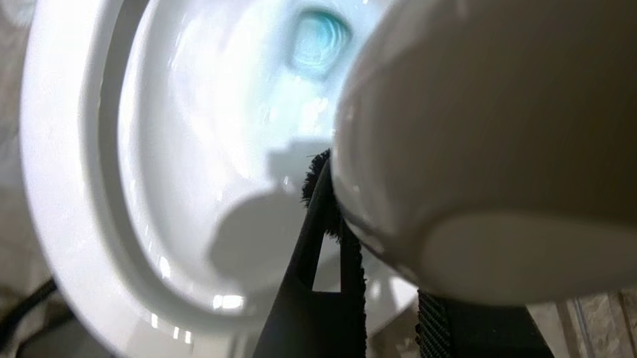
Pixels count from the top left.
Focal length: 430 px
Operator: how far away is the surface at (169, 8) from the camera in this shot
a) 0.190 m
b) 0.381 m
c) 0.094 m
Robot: b)
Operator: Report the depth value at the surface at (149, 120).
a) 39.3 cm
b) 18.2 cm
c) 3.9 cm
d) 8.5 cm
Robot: a)
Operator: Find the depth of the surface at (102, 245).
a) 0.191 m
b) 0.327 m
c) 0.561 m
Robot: b)
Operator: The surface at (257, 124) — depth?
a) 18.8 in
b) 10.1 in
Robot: a)
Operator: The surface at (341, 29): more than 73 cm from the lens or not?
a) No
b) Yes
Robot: a)
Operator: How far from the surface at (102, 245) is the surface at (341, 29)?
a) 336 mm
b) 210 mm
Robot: a)
